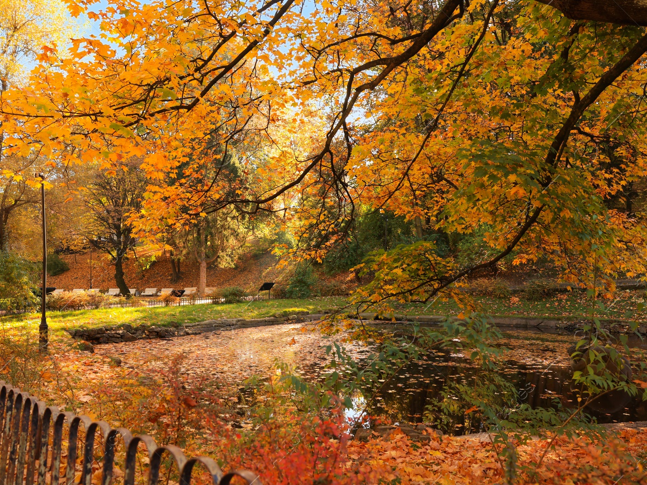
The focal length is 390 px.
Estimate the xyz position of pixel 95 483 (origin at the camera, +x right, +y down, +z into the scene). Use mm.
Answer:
(-1766, 1869, 2931)

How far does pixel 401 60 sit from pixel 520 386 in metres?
7.08

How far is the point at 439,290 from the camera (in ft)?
15.0

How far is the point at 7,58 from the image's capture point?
673 inches

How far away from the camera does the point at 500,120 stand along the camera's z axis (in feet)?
16.5

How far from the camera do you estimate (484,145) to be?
3.44 metres

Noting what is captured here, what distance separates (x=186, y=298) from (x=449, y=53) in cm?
1886

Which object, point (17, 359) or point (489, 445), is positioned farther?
point (17, 359)

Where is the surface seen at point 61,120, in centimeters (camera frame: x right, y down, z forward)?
(-202, -94, 290)

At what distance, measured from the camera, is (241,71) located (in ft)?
18.0

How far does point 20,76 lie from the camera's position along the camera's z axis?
17.9 m

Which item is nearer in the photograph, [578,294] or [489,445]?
[489,445]

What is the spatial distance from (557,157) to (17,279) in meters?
16.8

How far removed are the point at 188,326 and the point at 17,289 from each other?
615cm

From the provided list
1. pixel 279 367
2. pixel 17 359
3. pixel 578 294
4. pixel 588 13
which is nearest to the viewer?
pixel 588 13

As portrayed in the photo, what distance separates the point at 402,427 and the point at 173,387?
145 inches

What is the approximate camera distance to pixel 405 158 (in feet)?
18.8

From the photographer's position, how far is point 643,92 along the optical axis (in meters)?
4.87

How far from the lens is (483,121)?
661 cm

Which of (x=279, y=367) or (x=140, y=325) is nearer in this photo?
(x=279, y=367)

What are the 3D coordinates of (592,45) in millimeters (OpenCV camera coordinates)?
(3220, -2371, 4775)

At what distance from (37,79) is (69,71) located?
24cm

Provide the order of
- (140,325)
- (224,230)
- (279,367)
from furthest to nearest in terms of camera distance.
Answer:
1. (224,230)
2. (140,325)
3. (279,367)
